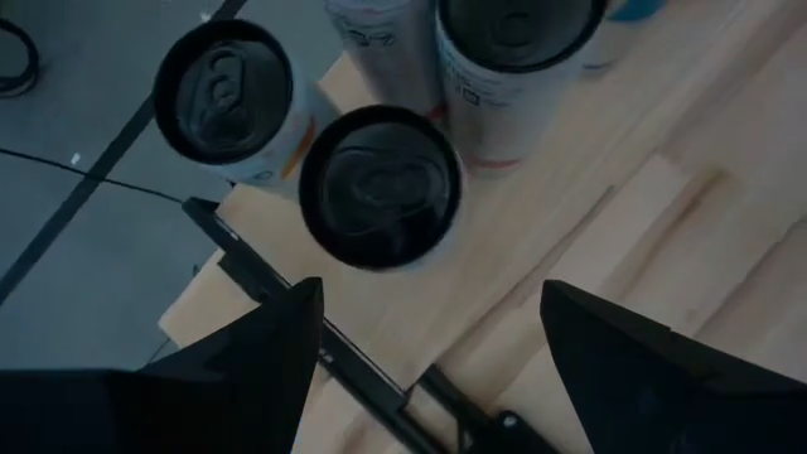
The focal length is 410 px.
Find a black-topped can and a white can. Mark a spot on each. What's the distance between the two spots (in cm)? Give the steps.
Black-topped can: pixel (382, 168), depth ≈ 13.4 cm
White can: pixel (502, 96), depth ≈ 14.4 cm
Gap across the image ≈ 5.0 cm
Depth gap = 14.4 − 13.4 = 1.0 cm
Straight-line distance = √(gap across the image² + depth gap²) = √(5.0² + 1.0²) = 5.1 cm
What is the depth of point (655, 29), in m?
0.271
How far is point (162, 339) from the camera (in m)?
1.390
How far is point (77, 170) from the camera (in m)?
1.480
